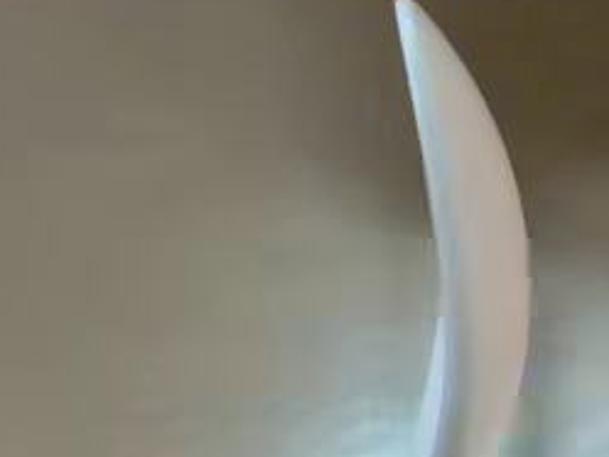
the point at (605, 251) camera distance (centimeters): 13.9
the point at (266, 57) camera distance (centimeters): 15.7
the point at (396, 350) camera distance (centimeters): 15.4
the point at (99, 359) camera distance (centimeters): 17.7
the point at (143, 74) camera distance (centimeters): 16.6
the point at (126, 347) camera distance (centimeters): 17.5
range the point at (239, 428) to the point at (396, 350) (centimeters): 3.9
